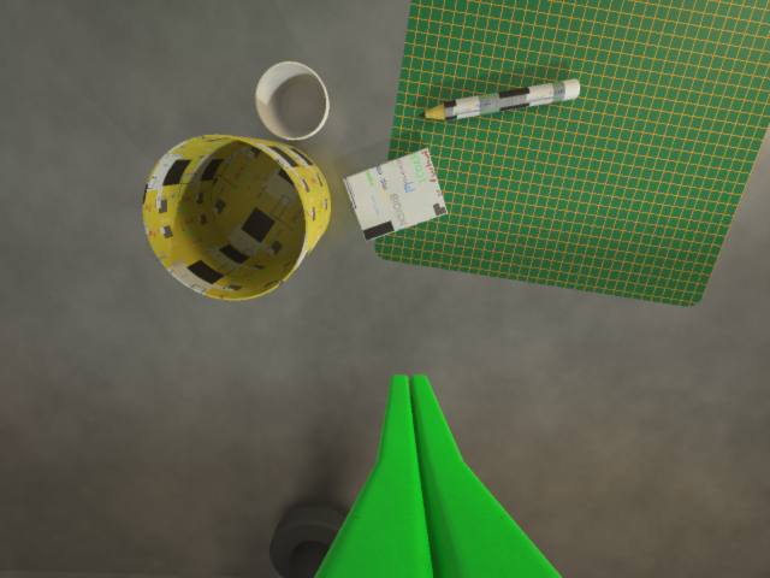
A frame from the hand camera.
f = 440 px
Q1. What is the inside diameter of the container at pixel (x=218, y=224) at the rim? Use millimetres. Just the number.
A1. 96

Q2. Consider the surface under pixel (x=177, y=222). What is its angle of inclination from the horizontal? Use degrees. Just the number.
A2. 90

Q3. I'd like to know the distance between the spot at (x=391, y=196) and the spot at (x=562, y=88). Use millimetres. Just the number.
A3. 145

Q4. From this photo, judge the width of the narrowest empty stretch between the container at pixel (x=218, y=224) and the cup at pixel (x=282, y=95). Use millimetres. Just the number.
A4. 5

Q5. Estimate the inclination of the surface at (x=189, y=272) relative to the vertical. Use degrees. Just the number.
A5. 0

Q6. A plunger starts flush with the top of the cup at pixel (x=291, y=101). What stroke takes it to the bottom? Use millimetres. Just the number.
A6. 39

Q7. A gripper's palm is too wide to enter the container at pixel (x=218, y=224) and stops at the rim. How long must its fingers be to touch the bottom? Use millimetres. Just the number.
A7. 99

